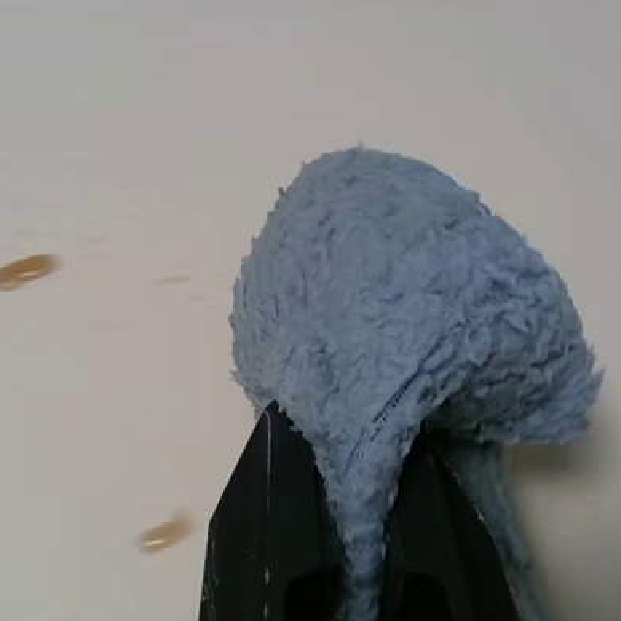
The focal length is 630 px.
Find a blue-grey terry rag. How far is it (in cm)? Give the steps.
Location: (396, 312)
Endpoints: (313, 449), (582, 334)
Span in pixels = √((582 − 313)² + (449 − 334)²) = 293 px
Physical span ≈ 4.5 cm
Distance = focal length × physical span ÷ span in pixels = 630 × 4.5 ÷ 293 = 9.7 cm
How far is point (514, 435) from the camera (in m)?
0.104
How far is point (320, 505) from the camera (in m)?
0.085
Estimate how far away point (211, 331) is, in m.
0.154
